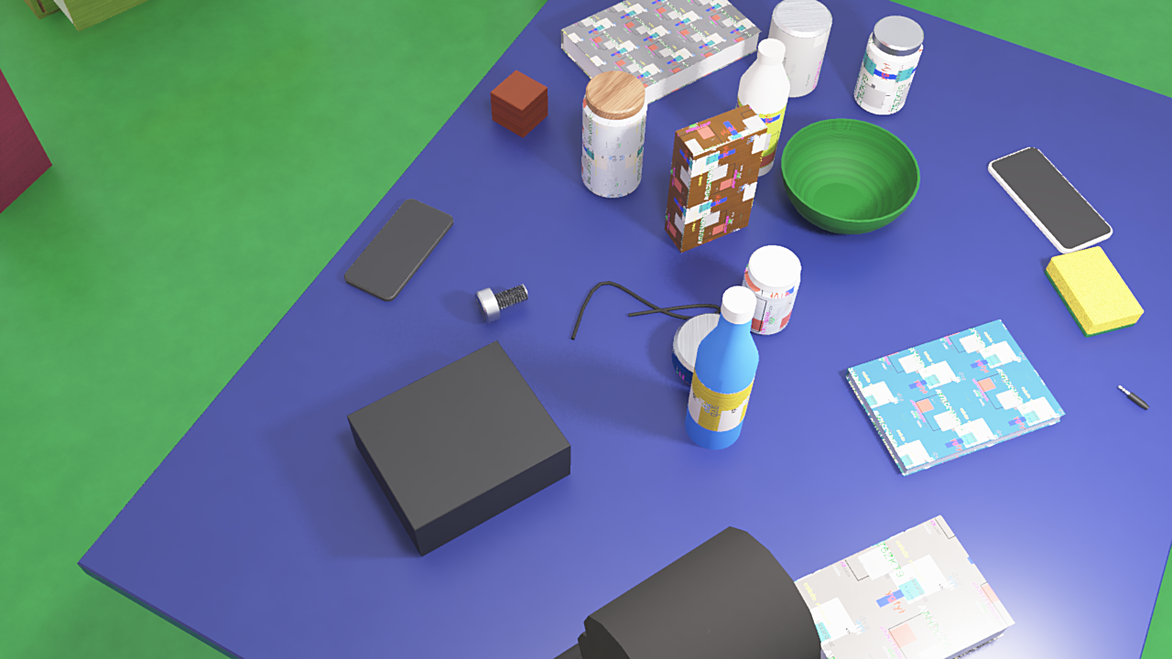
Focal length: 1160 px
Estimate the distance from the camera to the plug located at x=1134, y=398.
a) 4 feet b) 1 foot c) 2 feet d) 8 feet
a

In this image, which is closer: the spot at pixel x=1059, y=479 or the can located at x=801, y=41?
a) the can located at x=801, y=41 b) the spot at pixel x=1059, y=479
b

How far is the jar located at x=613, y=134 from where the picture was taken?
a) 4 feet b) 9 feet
a

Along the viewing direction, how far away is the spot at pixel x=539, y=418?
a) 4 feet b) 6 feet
a

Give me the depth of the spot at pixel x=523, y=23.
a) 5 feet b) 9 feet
b

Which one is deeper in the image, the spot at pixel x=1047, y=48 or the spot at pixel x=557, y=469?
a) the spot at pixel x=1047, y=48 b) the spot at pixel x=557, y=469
a

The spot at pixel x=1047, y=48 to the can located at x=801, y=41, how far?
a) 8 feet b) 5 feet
b

